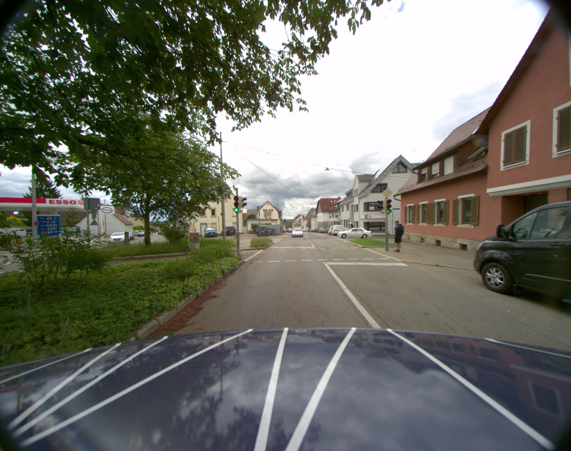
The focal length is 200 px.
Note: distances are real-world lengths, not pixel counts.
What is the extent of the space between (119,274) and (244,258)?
4.96 m

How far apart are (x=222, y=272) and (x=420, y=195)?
1643cm

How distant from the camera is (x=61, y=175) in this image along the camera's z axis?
4.29 metres

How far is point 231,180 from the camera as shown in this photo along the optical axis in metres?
7.52

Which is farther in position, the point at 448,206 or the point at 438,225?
the point at 438,225

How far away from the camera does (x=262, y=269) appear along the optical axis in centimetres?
761

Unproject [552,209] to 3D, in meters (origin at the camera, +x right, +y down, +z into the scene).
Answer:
(9.53, -0.66, 7.18)

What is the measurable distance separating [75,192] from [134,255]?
660 cm

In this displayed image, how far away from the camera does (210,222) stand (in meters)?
41.8

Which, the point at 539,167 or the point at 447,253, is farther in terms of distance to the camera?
the point at 447,253

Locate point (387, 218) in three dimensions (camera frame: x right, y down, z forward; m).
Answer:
(15.05, -1.34, 29.94)

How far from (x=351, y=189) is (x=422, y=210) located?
90.9 feet

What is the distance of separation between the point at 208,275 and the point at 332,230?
33.9 m

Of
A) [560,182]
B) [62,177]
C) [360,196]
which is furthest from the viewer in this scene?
[360,196]

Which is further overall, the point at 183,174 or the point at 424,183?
the point at 424,183

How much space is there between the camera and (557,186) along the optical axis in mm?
6932

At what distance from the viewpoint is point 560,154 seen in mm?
6748

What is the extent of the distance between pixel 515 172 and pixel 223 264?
1214 centimetres

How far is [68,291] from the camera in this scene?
4.57 m

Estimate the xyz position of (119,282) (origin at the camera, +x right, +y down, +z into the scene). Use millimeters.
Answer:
(-4070, 1344, 4893)

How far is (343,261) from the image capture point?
9.17m

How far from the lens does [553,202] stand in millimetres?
7169

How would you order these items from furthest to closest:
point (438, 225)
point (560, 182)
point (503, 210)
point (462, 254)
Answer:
1. point (438, 225)
2. point (462, 254)
3. point (503, 210)
4. point (560, 182)
